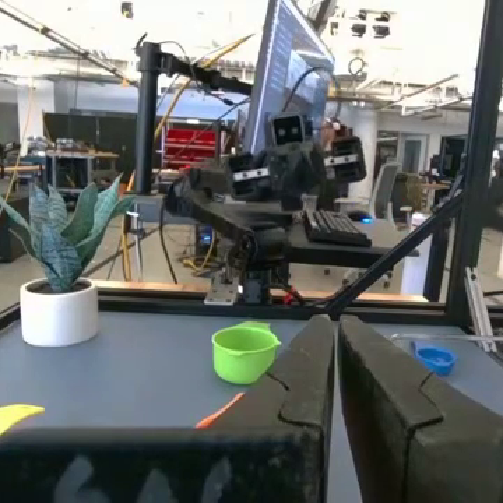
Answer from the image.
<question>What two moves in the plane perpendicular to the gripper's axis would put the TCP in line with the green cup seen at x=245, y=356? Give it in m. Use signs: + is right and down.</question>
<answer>-0.068, 0.231</answer>
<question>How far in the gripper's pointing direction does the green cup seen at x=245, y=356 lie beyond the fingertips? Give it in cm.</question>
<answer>35.4</answer>
